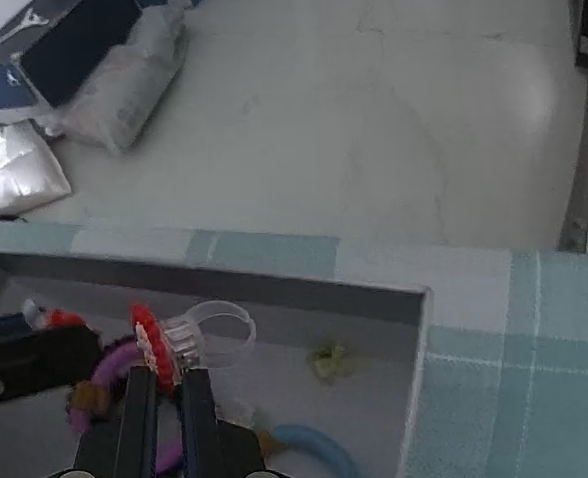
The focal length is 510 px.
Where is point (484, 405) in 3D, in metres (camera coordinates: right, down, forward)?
(0.073, 0.059, 0.172)

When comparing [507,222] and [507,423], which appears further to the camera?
[507,222]

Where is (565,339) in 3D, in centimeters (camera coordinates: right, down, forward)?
(10.9, 3.7, 17.6)

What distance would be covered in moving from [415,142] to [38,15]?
2.632ft

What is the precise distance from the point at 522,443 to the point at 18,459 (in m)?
0.20

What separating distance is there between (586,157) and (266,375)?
2.270 ft

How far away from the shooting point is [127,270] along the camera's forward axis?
0.562 feet

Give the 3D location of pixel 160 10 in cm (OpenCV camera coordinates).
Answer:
(-27.1, -50.7, 100.5)

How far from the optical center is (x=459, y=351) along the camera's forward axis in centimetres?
18.5

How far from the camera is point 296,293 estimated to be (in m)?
0.15

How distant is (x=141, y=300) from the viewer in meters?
0.19

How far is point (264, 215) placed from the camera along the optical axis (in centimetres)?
79.2

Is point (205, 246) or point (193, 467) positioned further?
point (205, 246)

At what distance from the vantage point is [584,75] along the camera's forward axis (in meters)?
0.79

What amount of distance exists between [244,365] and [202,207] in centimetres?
65.1

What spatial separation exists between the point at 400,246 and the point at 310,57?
84.0 centimetres

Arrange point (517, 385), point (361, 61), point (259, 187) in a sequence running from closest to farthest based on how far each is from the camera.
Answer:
1. point (517, 385)
2. point (259, 187)
3. point (361, 61)

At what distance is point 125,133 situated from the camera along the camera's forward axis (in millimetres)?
889

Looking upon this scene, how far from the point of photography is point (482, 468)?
16.0 centimetres

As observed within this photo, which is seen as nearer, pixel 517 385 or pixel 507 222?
pixel 517 385

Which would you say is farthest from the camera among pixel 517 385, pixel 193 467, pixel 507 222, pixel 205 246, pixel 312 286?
pixel 507 222

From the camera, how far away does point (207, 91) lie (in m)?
0.98

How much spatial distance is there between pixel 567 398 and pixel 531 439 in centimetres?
2.1
